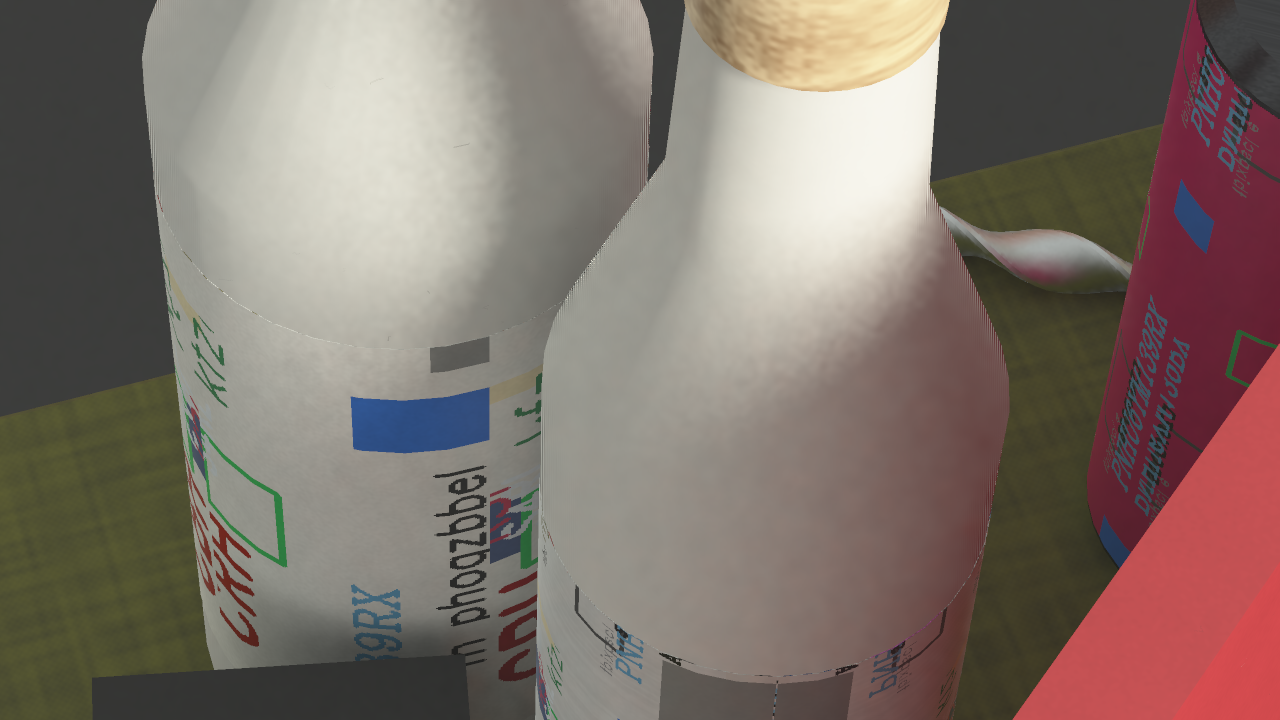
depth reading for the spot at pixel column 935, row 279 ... 47 cm
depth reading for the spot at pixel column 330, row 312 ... 52 cm
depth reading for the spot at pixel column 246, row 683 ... 57 cm
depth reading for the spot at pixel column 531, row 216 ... 51 cm
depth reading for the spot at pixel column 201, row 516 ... 59 cm
